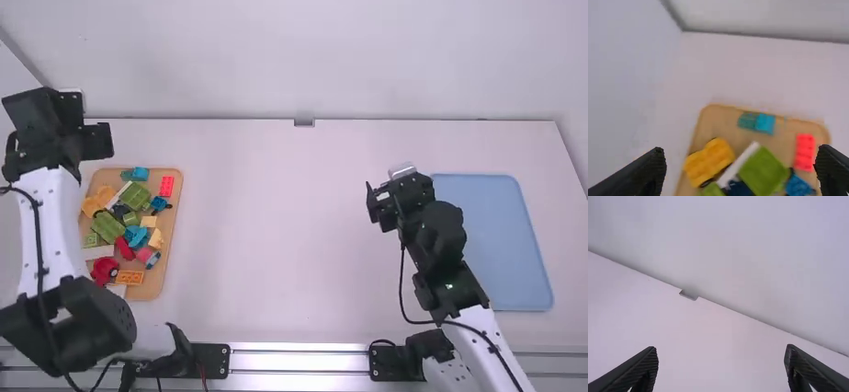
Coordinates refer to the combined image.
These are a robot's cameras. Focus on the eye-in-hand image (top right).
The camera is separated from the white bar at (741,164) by 0.341 meters.
